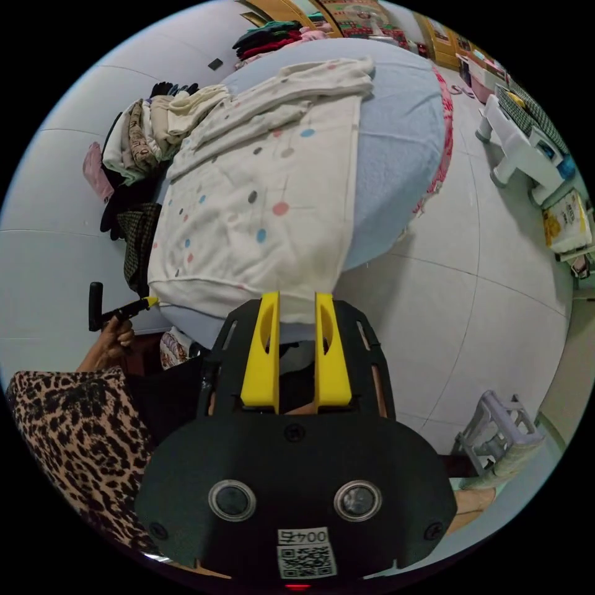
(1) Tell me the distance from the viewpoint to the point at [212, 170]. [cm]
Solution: The camera is 27.4 cm from the point at [212, 170].
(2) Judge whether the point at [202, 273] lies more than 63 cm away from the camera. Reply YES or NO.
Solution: NO
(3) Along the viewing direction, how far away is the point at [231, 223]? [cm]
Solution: The point at [231, 223] sits about 23.7 cm away.
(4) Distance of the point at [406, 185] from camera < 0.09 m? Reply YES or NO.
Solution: NO
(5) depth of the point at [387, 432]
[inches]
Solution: I'd say 1.7 in.
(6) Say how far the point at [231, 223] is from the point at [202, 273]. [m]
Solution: Best guess: 0.101 m.
